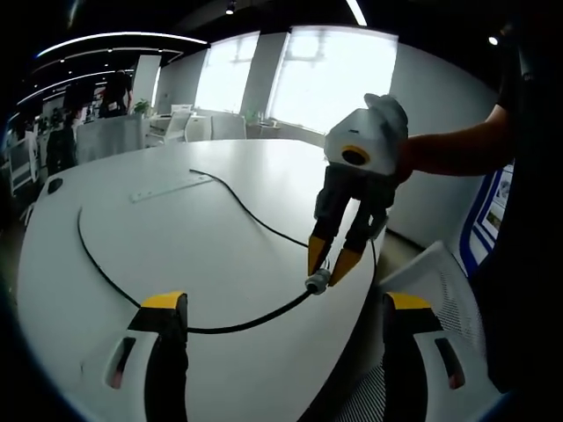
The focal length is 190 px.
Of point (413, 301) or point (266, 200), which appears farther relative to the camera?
point (266, 200)

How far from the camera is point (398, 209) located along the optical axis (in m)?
2.044

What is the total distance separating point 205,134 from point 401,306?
3.776m

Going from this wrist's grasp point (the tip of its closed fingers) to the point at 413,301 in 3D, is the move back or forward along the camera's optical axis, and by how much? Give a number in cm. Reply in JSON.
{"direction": "back", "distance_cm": 3.6}

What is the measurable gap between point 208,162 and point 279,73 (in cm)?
273.3

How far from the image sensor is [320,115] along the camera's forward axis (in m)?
2.377

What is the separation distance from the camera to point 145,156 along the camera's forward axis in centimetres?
70.3

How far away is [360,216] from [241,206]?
0.378 meters

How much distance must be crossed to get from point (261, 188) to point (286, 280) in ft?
1.299

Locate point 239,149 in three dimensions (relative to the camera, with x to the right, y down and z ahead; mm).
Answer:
(-287, -410, 1118)

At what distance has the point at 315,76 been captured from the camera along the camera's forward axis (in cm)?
218.5

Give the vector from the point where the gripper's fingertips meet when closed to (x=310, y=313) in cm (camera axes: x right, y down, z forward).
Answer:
(3.8, 10.5, 15.5)

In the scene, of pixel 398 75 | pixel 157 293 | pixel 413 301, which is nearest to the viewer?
pixel 413 301

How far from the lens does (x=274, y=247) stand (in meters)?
0.397

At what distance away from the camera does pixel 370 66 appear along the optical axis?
1676mm

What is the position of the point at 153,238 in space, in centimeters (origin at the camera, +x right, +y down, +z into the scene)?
(-27.2, 5.3, 31.5)

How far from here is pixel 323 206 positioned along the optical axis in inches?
8.35

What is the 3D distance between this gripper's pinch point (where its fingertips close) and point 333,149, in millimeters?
139

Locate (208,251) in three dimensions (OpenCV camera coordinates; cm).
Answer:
(-14.8, 7.4, 33.8)

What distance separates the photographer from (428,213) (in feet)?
5.853

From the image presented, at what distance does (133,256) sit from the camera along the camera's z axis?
10.18 inches

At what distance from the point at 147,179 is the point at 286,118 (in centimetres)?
266.5

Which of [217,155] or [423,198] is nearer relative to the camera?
[217,155]

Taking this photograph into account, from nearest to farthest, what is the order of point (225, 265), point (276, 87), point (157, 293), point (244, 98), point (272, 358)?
point (272, 358), point (157, 293), point (225, 265), point (276, 87), point (244, 98)

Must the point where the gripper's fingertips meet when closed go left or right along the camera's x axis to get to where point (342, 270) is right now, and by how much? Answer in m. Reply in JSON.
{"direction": "right", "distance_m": 0.059}

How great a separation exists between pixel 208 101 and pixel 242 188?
4.439m

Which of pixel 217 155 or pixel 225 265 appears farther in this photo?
pixel 217 155
